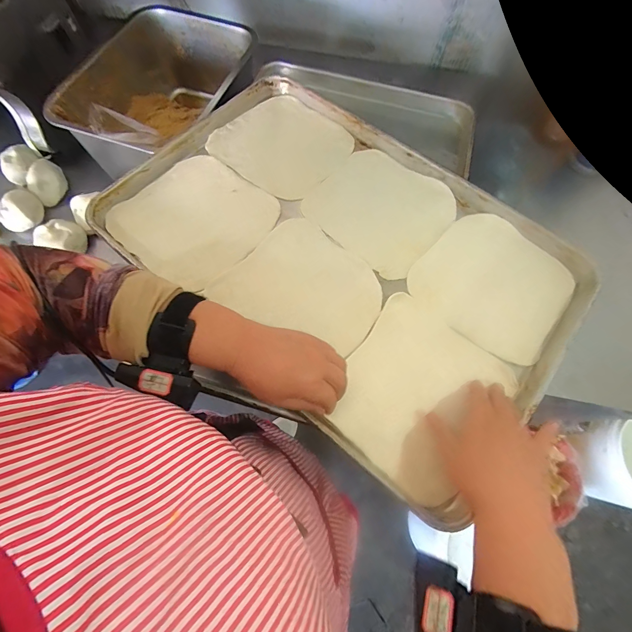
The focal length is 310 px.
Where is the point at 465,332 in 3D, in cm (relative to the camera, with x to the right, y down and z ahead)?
(19.4, 2.1, 40.6)

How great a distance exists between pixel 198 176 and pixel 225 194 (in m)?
0.057

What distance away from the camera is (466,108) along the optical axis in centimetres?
56.4

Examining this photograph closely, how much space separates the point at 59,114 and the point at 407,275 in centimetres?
61.9

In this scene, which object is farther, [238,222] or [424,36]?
[424,36]

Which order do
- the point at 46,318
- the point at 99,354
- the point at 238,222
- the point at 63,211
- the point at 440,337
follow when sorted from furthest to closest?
1. the point at 63,211
2. the point at 238,222
3. the point at 440,337
4. the point at 99,354
5. the point at 46,318

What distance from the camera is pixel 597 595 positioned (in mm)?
1008

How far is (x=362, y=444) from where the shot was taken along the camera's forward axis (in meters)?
0.352

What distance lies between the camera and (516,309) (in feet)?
1.381

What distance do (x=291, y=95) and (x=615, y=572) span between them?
1768 millimetres

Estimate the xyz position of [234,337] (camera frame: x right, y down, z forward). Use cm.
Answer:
(-7.5, 2.0, 28.9)

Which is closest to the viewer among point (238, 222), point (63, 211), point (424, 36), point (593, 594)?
point (238, 222)

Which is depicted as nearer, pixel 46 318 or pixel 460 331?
pixel 46 318

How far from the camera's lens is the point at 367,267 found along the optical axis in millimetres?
437

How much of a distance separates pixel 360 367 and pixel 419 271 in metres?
0.162

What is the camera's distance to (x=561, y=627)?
0.202m

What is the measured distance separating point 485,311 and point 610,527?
4.394 feet

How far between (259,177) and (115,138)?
229 mm

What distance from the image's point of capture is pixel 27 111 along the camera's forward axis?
20.87 inches

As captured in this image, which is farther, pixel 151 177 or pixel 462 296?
pixel 151 177

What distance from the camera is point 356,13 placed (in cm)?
77.4

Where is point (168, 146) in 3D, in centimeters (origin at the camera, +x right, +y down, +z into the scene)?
(-22.2, -25.4, 47.1)

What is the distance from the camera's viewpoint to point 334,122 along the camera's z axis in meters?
0.514
